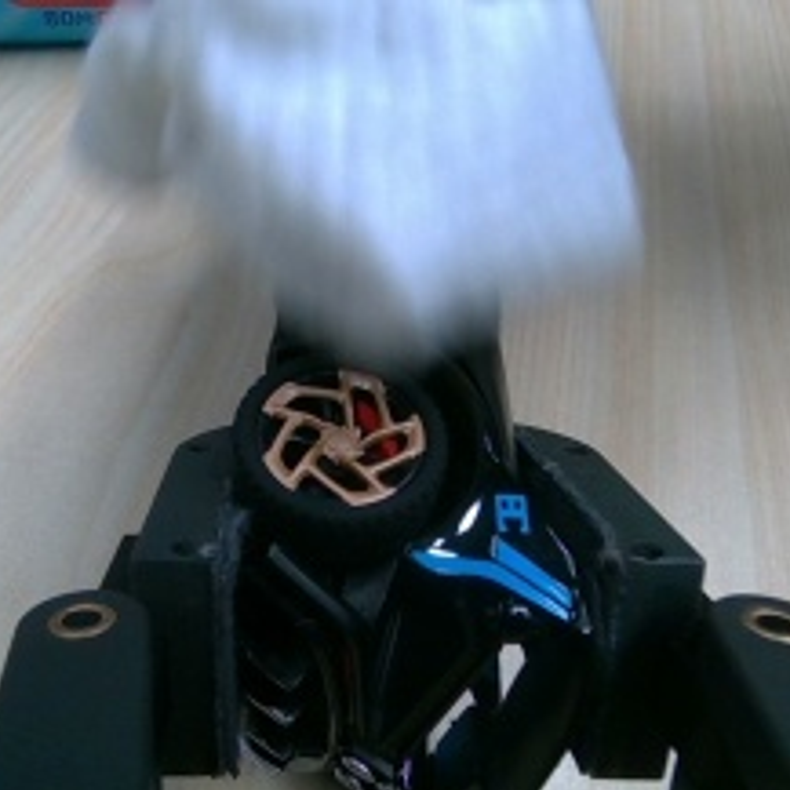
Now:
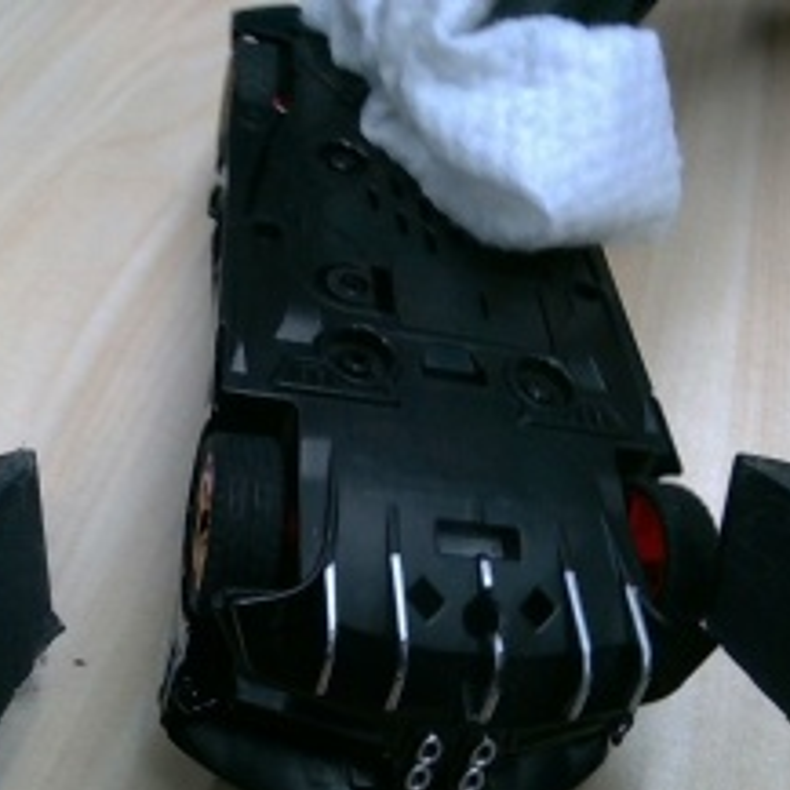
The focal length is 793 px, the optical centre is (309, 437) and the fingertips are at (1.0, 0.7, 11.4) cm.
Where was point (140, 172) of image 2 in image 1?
[145, 296]
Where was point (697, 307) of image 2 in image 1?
[702, 418]
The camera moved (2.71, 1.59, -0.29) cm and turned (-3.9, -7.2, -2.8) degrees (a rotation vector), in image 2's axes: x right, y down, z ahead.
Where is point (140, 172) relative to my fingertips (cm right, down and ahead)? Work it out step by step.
In image 1: (145, 296)
Lens distortion: small
Corrected for the turn = (145, 296) rotated by (3.9, 7.2, 2.8) degrees = (253, 237)
Disparity in x = 253 - 140 = 113 px
Pixels from centre = 253 - 309 = -56 px
Depth = (focal length · move right - pixels from centre · move ahead) / disparity = (793 · 2.71 - (-56) · (-0.29)) / 113 = (2149.03 - 16.24) / 113 = 2132.79 / 113 = 18.9 cm
Right of the camera = (x - centre x) · depth / focal length = (140 - 309) · 18.9 / 793 = -4.0 cm
Down from the camera = (y - centre y) · depth / focal length = (172 - 437) · 18.9 / 793 = -6.3 cm
Offset = (right, down, depth) - fingertips = (-4.0, -6.3, 18.9) - (1.0, 0.7, 11.4) = (-5.0, -7.0, 7.5) cm
Would the fingertips close on that exact spot? no
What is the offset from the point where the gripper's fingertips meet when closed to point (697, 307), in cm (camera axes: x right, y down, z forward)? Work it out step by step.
In image 1: (702, 418)
Lens distortion: small
Corrected for the turn = (702, 418) rotated by (3.9, 7.2, 2.8) degrees = (839, 384)
Disparity in x = 839 - 697 = 142 px
Pixels from centre = 839 - 309 = 530 px
Depth = (focal length · move right - pixels from centre · move ahead) / disparity = (793 · 2.71 - 530 · (-0.29)) / 142 = (2149.03 - (-153.7)) / 142 = 2302.73 / 142 = 16.2 cm
Right of the camera = (x - centre x) · depth / focal length = (697 - 309) · 16.2 / 793 = 7.9 cm
Down from the camera = (y - centre y) · depth / focal length = (307 - 437) · 16.2 / 793 = -2.7 cm
Offset = (right, down, depth) - fingertips = (7.9, -2.7, 16.2) - (1.0, 0.7, 11.4) = (6.9, -3.4, 4.8) cm
Would the fingertips close on that exact spot? no
